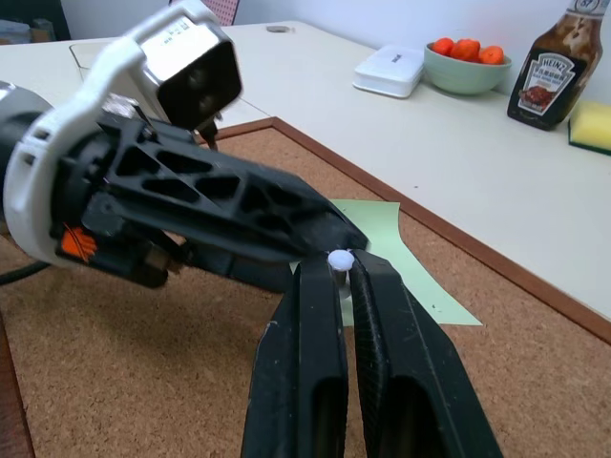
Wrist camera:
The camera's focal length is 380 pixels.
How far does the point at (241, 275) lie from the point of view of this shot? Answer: 162 millimeters
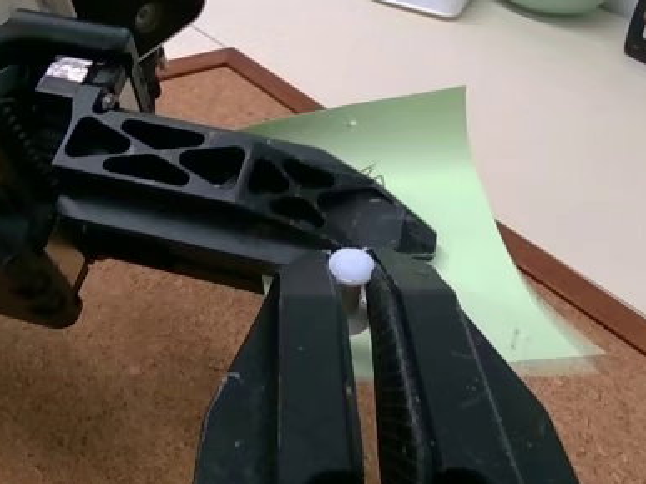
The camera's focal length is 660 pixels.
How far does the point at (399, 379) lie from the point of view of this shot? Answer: 71 millimeters
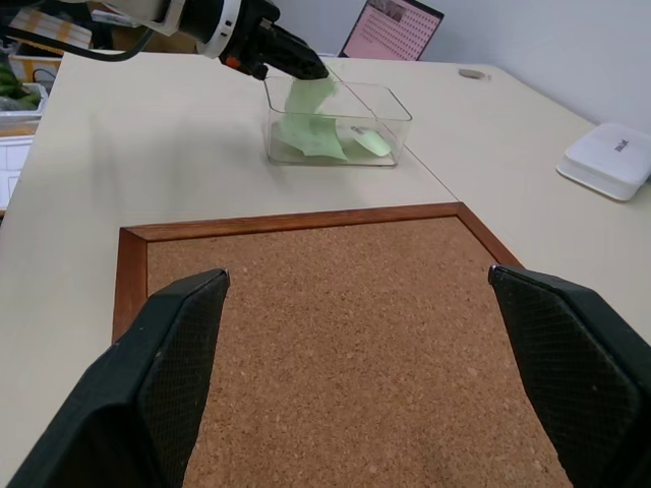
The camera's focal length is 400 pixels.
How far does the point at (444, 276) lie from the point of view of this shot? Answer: 295 millimeters
